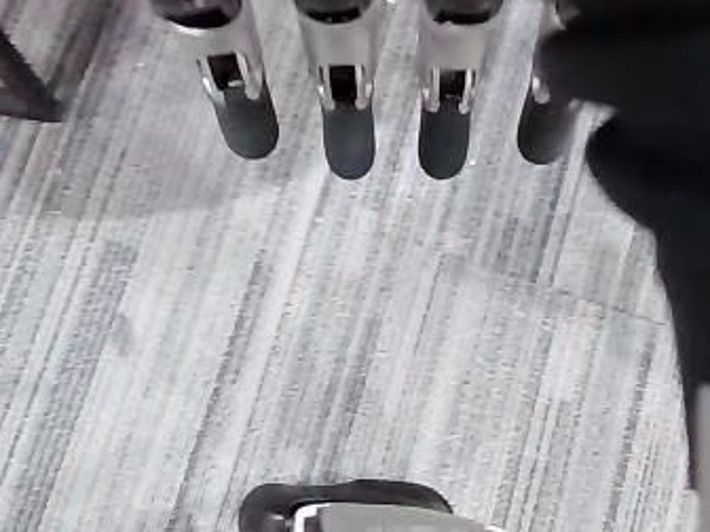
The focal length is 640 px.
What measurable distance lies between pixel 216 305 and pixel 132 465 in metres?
0.158

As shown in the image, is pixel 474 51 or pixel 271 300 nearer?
pixel 474 51

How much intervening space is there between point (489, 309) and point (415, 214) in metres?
0.118

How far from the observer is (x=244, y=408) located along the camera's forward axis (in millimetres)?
580

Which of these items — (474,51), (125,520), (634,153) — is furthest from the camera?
(125,520)

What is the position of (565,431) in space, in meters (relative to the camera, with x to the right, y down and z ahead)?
(0.204, 0.160, 0.591)

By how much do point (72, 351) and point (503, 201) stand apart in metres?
0.425

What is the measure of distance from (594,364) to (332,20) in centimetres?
54.3

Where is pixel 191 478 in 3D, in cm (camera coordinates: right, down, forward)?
(-14.3, 18.8, 56.6)

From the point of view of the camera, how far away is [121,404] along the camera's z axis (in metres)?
0.582

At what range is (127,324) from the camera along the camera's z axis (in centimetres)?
59.5

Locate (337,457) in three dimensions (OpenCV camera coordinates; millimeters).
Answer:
(-16, 174, 572)

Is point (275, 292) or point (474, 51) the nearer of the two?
point (474, 51)

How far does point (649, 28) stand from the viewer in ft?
0.174

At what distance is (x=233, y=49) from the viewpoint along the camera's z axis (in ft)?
0.485

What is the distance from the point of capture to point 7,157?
608mm

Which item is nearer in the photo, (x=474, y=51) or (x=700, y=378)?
(x=700, y=378)

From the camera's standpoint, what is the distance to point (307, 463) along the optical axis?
570 millimetres

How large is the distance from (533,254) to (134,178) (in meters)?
0.384

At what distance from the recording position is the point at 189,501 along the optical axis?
0.559m

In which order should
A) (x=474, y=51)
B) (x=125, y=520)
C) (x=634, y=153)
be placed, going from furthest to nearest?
(x=125, y=520)
(x=474, y=51)
(x=634, y=153)

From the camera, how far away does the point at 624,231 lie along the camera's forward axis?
642mm

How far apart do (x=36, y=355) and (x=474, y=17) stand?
0.550 metres
